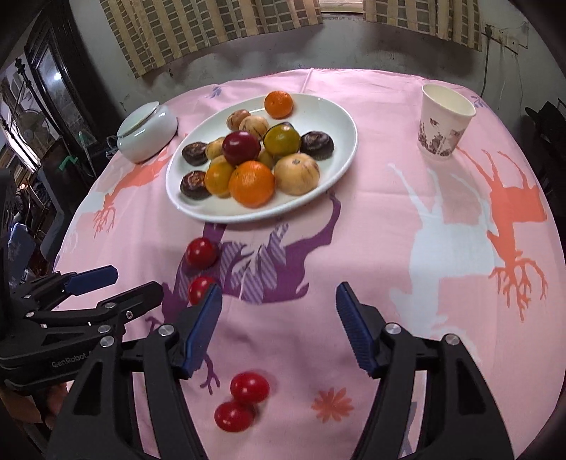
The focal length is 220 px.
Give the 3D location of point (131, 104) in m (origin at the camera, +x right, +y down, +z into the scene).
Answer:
(-0.925, -0.788, 0.943)

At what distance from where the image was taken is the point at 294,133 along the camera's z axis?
0.707ft

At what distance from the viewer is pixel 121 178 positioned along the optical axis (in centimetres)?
35.6

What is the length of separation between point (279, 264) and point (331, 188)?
0.101m

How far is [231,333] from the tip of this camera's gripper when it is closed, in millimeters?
83

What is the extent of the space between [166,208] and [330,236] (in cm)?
21.6

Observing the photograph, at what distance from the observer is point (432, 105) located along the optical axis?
0.533 ft

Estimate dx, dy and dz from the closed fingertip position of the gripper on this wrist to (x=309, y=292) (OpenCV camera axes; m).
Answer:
(0.023, 0.016, 0.051)

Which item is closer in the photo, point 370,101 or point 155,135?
point 370,101

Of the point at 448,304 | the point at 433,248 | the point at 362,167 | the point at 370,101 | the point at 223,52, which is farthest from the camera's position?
the point at 223,52

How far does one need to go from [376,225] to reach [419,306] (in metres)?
0.087

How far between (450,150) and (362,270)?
0.634ft

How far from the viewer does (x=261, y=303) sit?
7.20 inches

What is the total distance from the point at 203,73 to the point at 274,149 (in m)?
0.949

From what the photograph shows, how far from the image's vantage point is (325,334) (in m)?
0.159

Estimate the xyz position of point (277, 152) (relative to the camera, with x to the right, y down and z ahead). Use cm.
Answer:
(-0.3, -8.4, 22.2)

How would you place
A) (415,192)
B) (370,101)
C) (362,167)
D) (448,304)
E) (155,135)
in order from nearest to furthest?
(448,304) → (415,192) → (362,167) → (370,101) → (155,135)

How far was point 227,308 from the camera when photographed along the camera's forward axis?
18.6 centimetres

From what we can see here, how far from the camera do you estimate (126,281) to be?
226mm

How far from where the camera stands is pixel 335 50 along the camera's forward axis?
626 mm

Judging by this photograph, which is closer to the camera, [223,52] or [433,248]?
[433,248]

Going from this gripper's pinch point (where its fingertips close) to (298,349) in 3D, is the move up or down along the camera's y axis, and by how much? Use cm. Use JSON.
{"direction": "down", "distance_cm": 5.9}

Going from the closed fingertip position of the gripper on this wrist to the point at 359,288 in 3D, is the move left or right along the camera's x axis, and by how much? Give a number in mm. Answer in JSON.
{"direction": "right", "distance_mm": 66}

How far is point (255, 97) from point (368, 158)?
0.220m

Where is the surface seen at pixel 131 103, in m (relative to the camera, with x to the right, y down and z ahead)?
(-0.923, -0.793, 0.937)

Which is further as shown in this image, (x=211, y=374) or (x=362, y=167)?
(x=362, y=167)

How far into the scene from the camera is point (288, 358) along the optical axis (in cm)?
15.5
